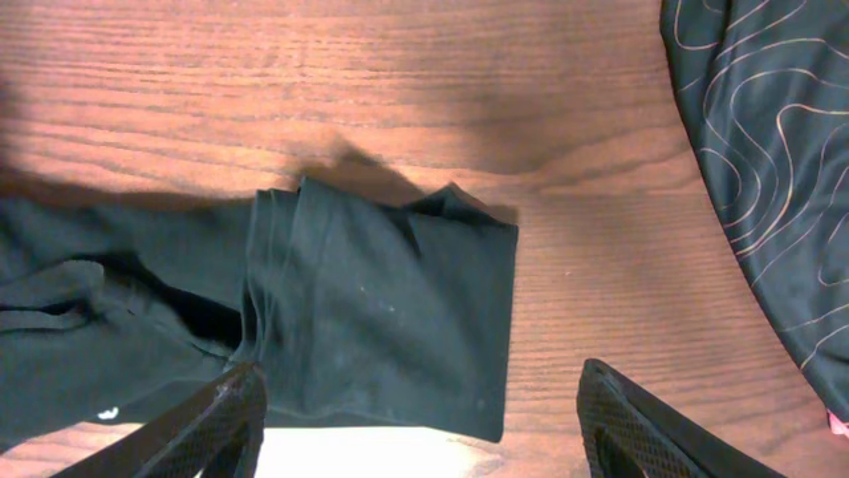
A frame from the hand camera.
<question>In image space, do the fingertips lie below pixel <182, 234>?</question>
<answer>yes</answer>
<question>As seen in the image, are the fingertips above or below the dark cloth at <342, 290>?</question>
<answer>below</answer>
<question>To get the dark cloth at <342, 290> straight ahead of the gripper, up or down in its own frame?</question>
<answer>down</answer>
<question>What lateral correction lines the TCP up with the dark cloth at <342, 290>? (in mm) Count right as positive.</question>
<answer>-51</answer>
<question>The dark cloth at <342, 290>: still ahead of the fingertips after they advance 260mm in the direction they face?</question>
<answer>no</answer>
